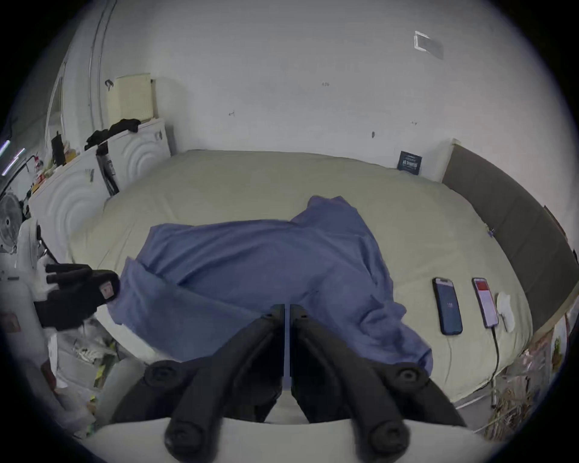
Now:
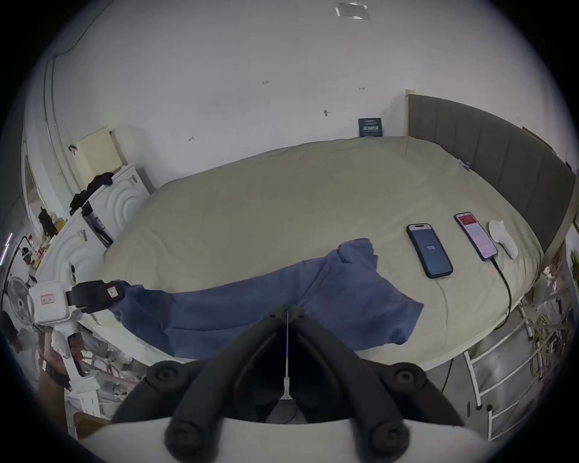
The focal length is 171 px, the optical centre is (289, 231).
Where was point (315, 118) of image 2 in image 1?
[361, 136]
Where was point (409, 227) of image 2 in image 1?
[435, 279]
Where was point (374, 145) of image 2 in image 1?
[410, 182]
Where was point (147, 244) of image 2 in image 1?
[153, 207]
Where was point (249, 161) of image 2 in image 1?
[284, 156]
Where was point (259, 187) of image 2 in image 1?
[292, 188]
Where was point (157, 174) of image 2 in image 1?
[184, 138]
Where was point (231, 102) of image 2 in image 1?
[284, 91]
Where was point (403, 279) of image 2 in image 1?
[421, 330]
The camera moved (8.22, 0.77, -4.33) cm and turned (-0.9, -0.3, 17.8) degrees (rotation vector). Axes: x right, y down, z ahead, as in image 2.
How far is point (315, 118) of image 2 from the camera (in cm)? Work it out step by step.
In image 1: (361, 136)
Lens distortion: too large to triangulate
Depth by eye: about 95.5 cm
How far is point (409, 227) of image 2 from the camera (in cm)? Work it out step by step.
In image 1: (435, 279)
Lens distortion: too large to triangulate
Depth by eye: about 34.8 cm
